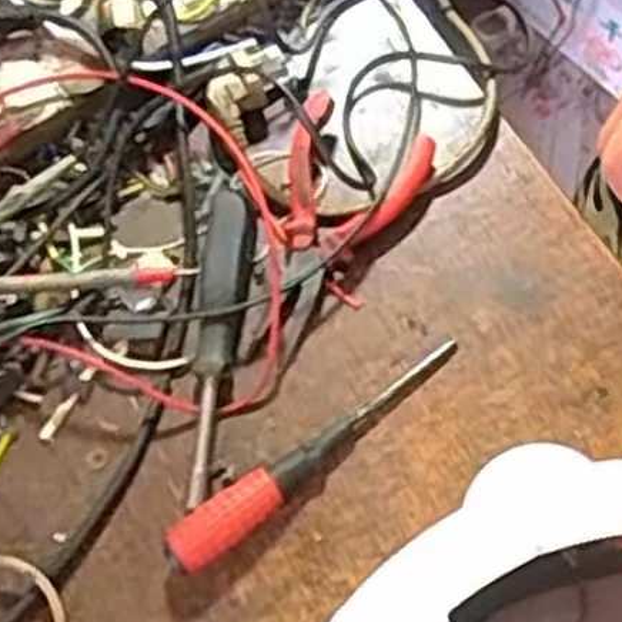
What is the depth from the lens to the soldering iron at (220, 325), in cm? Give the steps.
Edges: (234, 183), (194, 508)
Real size across the view ≈ 16.4 cm
Size in the image = √((234 − 194)² + (508 − 183)²) = 327 px
Focal length ≈ 1090 px
Depth = focal length × real size ÷ size in the image = 1090 × 16.4 ÷ 327 = 54.7 cm
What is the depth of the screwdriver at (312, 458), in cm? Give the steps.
Edges: (170, 561), (457, 351)
Real size across the view ≈ 17.0 cm
Size in the image = √((457 − 170)² + (561 − 351)²) = 356 px
Depth = focal length × real size ÷ size in the image = 1090 × 17.0 ÷ 356 = 52.1 cm
